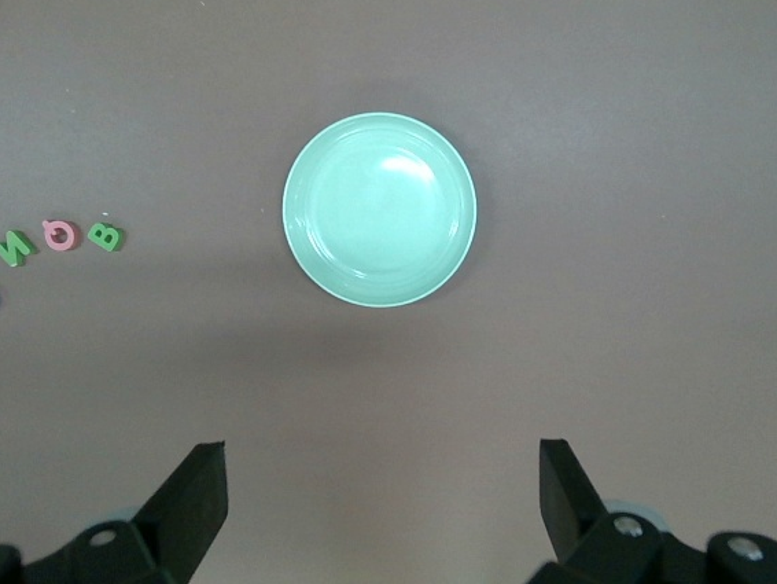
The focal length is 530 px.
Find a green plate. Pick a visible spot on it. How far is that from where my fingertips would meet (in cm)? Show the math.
Where the fingertips would meet: at (383, 450), depth ≈ 16.4 cm
Green plate: at (379, 209), depth ≈ 56.2 cm
Ahead = object depth - fingertip depth = 56.2 - 16.4 = 39.8 cm
Right of the fingertips ≈ -3.0 cm
Down from the fingertips ≈ -10.9 cm
Distance = sqrt(ahead^2 + right^2 + down^2) = sqrt(39.8^2 + (-3.0)^2 + (-10.9)^2) = 41.4 cm
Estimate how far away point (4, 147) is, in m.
0.567
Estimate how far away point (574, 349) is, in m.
0.581
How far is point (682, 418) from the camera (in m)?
0.589
